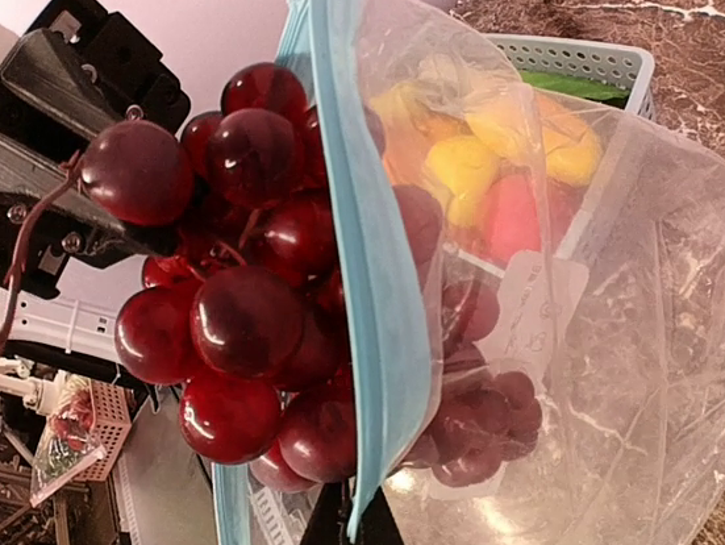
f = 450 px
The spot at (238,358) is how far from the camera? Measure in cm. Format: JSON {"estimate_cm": 8.3}
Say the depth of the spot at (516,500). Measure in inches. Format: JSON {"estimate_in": 11.6}
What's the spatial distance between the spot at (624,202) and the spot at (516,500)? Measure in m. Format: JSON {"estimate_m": 0.236}
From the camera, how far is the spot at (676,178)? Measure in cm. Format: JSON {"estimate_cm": 28.8}
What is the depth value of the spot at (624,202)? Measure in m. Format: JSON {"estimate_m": 0.296}
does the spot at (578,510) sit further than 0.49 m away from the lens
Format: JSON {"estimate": false}
